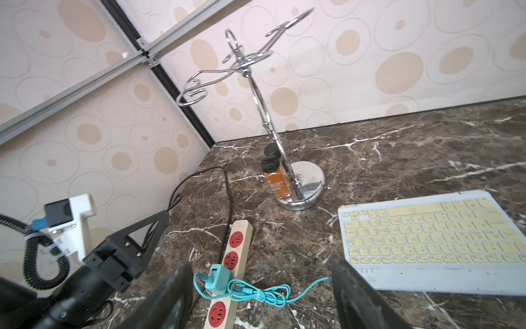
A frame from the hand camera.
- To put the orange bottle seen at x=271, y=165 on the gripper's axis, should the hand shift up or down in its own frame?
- In the gripper's own frame, pointing straight at the orange bottle seen at x=271, y=165 requires the gripper to move down.
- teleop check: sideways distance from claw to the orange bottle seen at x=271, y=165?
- Roughly 0.7 in to the right for the orange bottle seen at x=271, y=165.
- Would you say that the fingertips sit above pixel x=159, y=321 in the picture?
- Yep.
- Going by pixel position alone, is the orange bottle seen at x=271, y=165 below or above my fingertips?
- The orange bottle seen at x=271, y=165 appears above the fingertips in the photo.
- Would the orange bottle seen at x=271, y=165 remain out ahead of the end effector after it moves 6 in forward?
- yep
